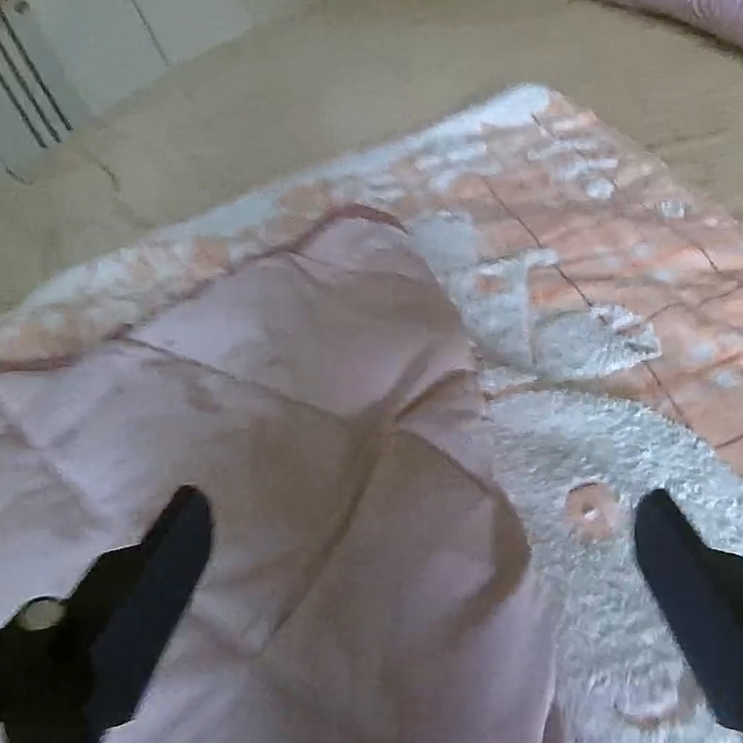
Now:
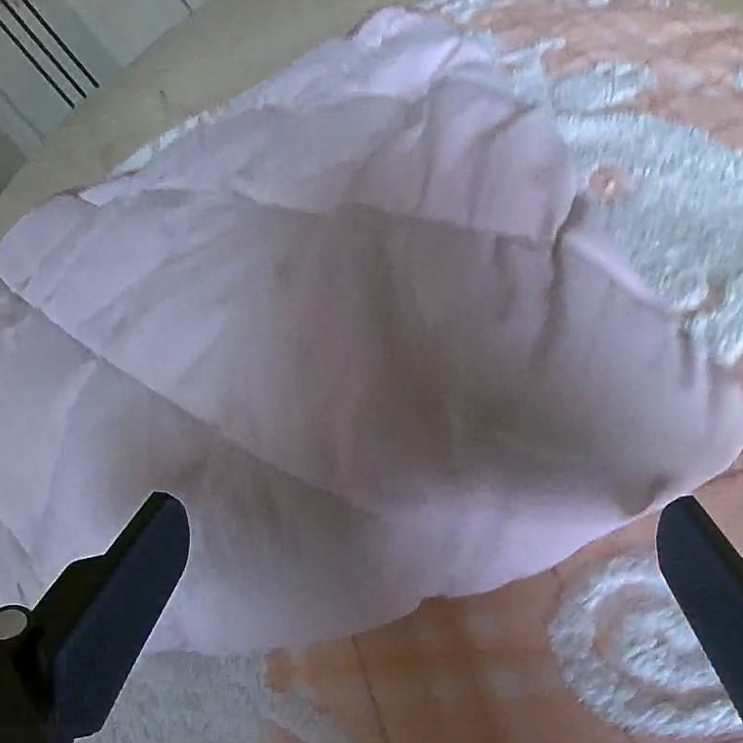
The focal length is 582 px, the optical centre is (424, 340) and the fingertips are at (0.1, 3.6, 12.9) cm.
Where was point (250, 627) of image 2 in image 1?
out of view
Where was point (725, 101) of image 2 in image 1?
[739, 397]
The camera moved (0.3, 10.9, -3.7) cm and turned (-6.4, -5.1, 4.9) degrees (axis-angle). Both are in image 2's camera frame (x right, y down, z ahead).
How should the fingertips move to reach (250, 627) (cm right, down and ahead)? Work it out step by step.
Match in image 1: out of view, so can't triangulate
Depth ≈ 16.0 cm
Right of the camera ≈ -5.4 cm
Down from the camera ≈ 9.0 cm
From the fingertips = (right, down, depth) - fingertips = (-5.4, 9.0, 16.0) - (0.1, 3.6, 12.9) = (-5.5, 5.4, 3.1) cm
If I closed now, would that point be between the fingertips? no
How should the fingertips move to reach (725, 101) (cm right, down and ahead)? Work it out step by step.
Match in image 1: (739, 397)
Lens distortion: too large to triangulate
Depth ≈ 24.8 cm
Right of the camera ≈ 15.3 cm
Down from the camera ≈ -12.1 cm
From the fingertips = (right, down, depth) - fingertips = (15.3, -12.1, 24.8) - (0.1, 3.6, 12.9) = (15.2, -15.7, 11.9) cm
If I closed now, would that point be between the fingertips? no
